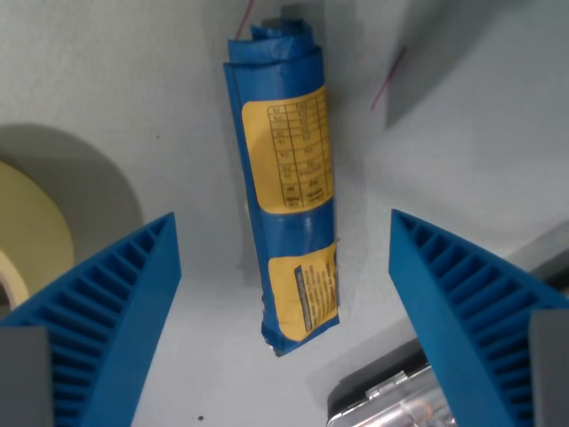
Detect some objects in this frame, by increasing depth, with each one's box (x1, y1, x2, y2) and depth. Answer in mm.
blue wrapped packet: [224, 20, 339, 355], 200 mm
masking tape roll: [0, 162, 74, 310], 234 mm

